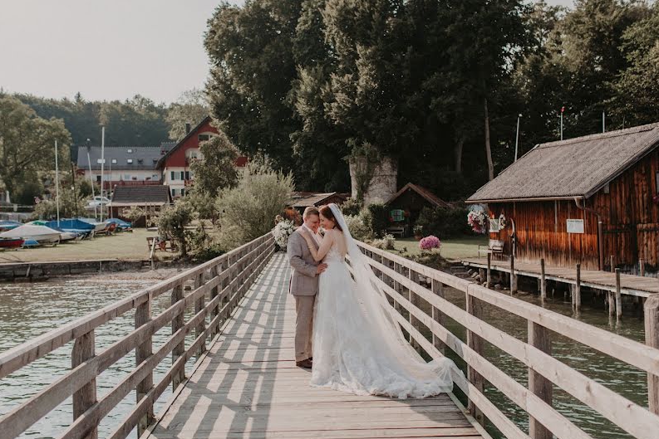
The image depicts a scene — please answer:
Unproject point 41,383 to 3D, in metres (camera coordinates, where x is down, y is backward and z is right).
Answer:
(3.26, -13.01, -5.71)

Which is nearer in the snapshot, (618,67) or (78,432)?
(78,432)

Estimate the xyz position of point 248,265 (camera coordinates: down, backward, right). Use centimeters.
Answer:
(116, -1672, -206)

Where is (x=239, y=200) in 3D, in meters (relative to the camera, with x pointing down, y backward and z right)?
(-1.04, -35.93, -4.89)

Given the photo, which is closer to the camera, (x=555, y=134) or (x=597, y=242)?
(x=597, y=242)

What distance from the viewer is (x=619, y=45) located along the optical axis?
5098cm

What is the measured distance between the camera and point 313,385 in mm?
6761

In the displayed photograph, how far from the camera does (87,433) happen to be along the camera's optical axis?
13.2 ft

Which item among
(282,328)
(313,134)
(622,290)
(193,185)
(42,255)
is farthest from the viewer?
(193,185)

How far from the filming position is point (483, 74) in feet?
149

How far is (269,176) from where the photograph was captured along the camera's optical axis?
3730cm

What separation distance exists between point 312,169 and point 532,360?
47478mm

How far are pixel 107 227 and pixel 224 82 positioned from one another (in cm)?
1957

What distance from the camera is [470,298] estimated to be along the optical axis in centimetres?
567

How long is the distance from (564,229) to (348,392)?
2138cm

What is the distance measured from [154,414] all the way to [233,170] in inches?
2098

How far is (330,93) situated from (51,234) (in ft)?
78.6

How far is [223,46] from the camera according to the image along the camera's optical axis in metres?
54.6

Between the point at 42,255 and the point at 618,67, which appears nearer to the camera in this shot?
the point at 42,255

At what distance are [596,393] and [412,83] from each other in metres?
44.9

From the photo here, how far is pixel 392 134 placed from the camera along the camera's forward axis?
46.1 m

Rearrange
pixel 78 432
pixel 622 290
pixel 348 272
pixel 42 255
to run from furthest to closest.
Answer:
pixel 42 255, pixel 622 290, pixel 348 272, pixel 78 432

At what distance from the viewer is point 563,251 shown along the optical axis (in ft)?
85.6
